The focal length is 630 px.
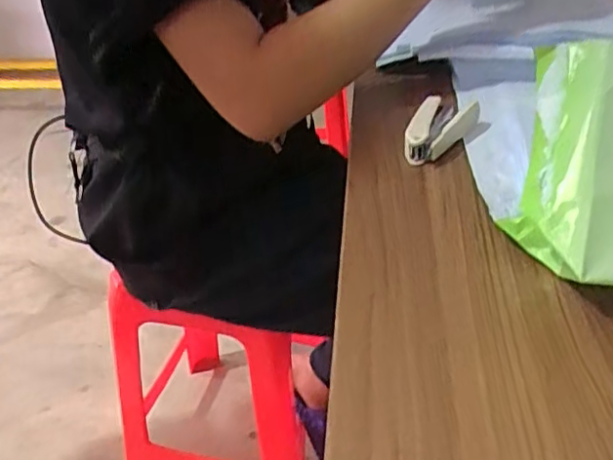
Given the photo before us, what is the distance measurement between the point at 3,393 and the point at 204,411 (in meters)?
0.45

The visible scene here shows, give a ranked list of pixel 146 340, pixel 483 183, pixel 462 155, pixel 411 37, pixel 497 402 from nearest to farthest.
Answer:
pixel 497 402, pixel 483 183, pixel 462 155, pixel 411 37, pixel 146 340

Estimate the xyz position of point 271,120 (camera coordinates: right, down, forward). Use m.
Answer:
(-0.041, -0.131, 0.744)

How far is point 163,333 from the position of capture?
1485 millimetres

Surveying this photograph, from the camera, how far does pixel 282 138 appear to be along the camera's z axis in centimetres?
70.6

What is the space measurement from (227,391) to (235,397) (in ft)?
0.07

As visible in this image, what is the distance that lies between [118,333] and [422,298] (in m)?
0.68

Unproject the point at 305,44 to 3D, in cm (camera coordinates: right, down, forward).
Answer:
(-0.1, -17.2, 57.9)

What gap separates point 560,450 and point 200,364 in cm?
115.9

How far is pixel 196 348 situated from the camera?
4.411 feet

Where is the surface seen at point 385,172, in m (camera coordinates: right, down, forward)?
(0.060, -0.044, 0.482)

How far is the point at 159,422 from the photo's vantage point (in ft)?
4.15

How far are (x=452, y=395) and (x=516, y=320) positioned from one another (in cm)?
6.6

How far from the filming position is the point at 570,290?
0.35 meters

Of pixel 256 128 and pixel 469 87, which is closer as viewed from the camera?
pixel 469 87

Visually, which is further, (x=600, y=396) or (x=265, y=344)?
(x=265, y=344)

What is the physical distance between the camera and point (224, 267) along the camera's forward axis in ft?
2.35

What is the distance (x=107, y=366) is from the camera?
1.30 m

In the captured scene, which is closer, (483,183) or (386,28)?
(483,183)

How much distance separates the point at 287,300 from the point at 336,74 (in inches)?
10.60

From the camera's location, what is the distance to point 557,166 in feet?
1.06

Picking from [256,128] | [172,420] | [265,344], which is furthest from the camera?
[172,420]

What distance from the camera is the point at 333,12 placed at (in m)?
0.56
